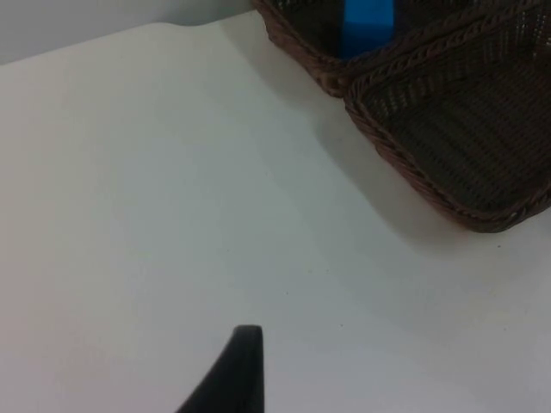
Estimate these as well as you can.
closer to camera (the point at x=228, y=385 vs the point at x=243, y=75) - the point at x=228, y=385
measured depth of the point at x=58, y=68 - 593 mm
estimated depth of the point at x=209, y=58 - 600 mm
